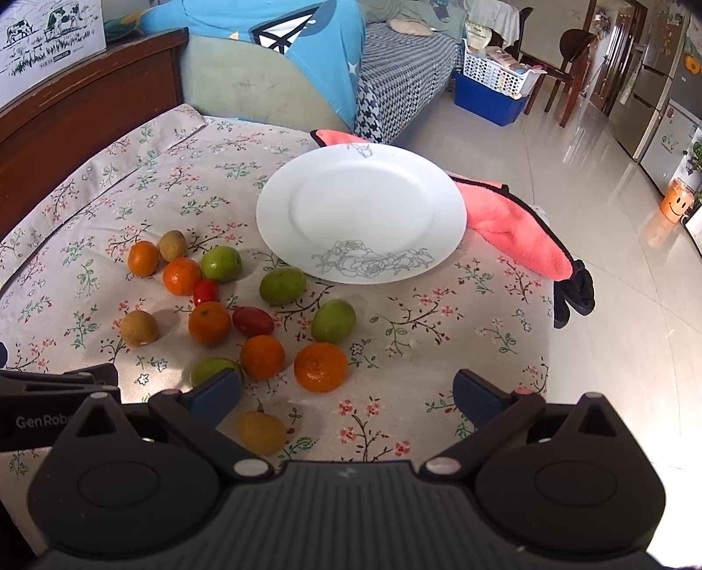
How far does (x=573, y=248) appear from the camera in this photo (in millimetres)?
872

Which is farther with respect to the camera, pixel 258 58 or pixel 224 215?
pixel 258 58

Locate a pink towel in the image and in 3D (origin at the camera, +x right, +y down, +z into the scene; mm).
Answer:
(509, 224), at (166, -72, 297)

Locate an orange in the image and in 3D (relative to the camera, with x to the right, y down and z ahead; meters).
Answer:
[320, 366], at (-0.015, 0.043, 0.195)

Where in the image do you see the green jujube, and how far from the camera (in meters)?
(282, 285), 0.235 meters

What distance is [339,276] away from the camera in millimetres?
258

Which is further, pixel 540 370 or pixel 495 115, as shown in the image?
pixel 495 115

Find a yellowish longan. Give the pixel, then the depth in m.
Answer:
[262, 432], 0.173 m

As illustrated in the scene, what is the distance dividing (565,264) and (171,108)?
62.9cm

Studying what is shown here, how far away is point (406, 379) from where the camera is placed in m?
0.222

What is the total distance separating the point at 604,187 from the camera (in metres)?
1.249

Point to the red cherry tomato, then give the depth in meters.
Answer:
(253, 320), 0.221 meters

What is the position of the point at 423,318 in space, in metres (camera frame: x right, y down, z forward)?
(0.062, 0.018, 0.255)

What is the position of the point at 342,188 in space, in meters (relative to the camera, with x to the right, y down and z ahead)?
(-0.004, -0.113, 0.334)

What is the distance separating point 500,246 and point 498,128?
1.487 meters

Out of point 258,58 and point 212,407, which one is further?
point 258,58

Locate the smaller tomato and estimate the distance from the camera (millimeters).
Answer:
(205,292), 233 millimeters

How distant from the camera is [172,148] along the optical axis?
0.413 metres

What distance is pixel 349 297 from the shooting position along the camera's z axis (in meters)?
0.258

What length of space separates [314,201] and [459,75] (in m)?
1.647

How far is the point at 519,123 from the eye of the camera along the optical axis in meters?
1.536

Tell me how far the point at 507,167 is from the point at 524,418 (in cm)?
134.0

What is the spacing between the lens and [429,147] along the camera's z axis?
113.0 cm
